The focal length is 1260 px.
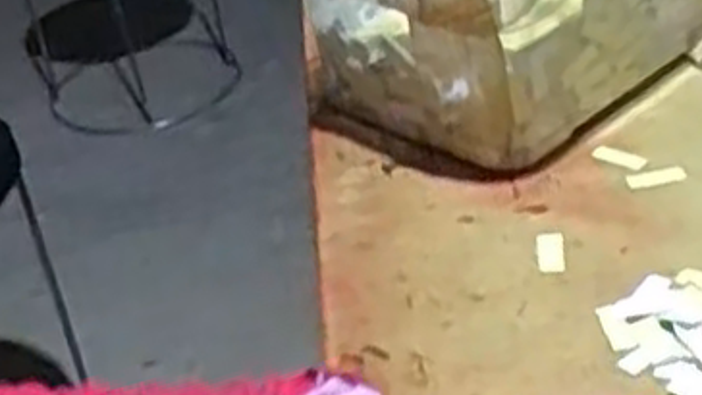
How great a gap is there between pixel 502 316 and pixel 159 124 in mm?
1633

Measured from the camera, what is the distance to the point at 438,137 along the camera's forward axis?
629mm

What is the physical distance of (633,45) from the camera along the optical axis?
2.062 ft

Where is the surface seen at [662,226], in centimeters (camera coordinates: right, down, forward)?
(14.1, 1.3, 55.8)

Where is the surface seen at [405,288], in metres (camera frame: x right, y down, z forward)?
(0.024, 0.039, 0.546)

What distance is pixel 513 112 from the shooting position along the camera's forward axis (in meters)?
0.59

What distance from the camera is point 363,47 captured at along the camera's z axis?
2.107ft

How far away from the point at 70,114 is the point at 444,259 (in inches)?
65.45

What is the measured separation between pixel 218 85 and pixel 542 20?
5.135 ft

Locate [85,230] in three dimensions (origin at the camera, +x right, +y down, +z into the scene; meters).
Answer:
(-0.399, 0.048, 1.963)

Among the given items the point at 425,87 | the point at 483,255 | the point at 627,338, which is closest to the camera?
the point at 627,338

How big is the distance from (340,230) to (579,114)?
13.4 centimetres

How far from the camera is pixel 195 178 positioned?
1.98m

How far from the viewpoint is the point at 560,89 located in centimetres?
60.4

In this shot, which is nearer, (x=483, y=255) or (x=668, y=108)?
(x=483, y=255)

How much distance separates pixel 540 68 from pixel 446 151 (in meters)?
0.07

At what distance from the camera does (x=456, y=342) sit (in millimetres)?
515

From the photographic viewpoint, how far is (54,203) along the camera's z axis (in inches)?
78.49

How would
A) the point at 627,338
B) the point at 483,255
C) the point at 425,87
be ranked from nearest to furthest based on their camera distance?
the point at 627,338 < the point at 483,255 < the point at 425,87

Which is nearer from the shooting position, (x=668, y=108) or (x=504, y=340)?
(x=504, y=340)

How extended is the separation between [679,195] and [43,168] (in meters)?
1.62

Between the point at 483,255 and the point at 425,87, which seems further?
the point at 425,87

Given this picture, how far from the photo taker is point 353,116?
678mm
